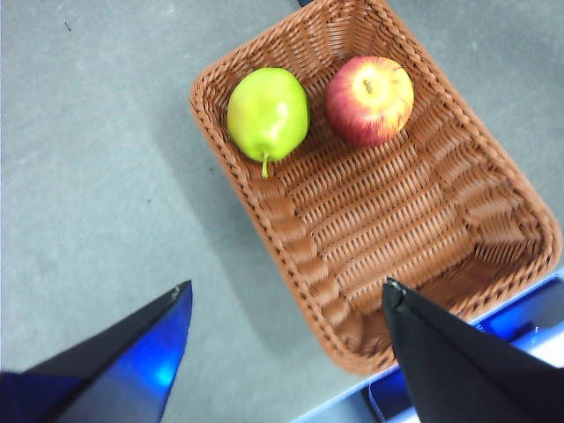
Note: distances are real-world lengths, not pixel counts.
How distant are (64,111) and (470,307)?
462 mm

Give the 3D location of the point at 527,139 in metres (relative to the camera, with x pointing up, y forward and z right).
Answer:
(0.067, 0.371, 0.220)

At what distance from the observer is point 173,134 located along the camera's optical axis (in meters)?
0.432

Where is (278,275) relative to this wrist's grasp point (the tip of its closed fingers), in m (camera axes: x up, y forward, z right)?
(-0.034, 0.251, -0.010)

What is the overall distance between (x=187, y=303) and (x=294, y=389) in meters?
0.295

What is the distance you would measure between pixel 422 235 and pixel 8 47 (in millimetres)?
536

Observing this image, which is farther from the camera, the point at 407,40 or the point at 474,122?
the point at 407,40

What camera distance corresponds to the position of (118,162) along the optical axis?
43.6 centimetres

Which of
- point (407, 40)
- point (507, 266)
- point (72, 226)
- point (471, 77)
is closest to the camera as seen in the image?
point (507, 266)

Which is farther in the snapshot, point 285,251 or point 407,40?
point 407,40

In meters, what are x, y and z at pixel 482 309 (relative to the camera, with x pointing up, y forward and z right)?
(-0.071, 0.293, 0.141)

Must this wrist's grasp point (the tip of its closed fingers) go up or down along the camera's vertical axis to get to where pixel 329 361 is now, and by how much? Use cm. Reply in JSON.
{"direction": "down", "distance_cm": 10.8}

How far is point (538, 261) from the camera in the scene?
0.292 metres

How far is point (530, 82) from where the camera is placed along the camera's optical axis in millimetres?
381

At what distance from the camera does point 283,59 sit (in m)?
0.389

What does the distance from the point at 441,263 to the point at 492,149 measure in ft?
0.346

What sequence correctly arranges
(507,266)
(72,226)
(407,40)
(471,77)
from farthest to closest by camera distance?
1. (72,226)
2. (471,77)
3. (407,40)
4. (507,266)

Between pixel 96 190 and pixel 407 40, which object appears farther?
pixel 96 190

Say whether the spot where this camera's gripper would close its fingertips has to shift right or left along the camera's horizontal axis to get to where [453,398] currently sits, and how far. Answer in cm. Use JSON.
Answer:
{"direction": "right", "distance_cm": 2.8}

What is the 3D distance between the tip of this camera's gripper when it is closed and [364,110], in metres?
0.227

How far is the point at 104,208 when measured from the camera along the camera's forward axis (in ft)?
1.402

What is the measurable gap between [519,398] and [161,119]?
440mm

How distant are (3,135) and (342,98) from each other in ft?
1.320

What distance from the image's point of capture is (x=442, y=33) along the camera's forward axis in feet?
1.325

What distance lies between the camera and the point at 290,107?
336 millimetres

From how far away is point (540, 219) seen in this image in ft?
0.984

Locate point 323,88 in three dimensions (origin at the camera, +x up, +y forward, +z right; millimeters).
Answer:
(124, 401, 35)
